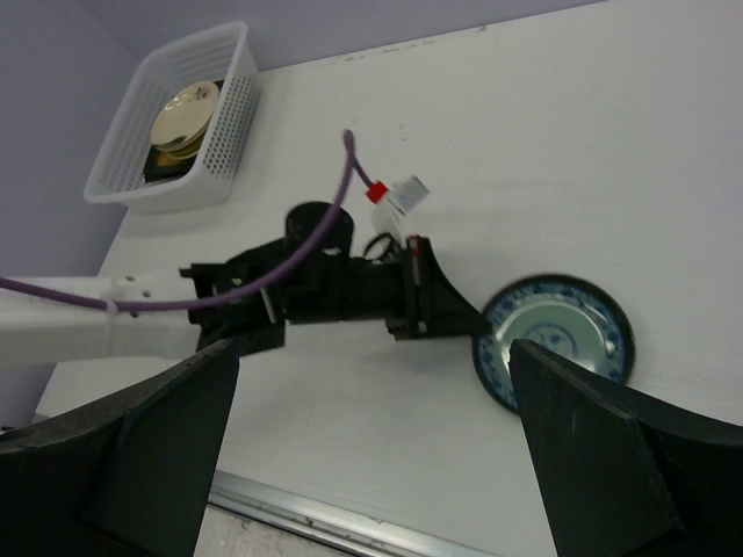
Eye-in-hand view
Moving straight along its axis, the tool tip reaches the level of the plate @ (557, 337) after 176 mm.
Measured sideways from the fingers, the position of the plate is 182 mm right.
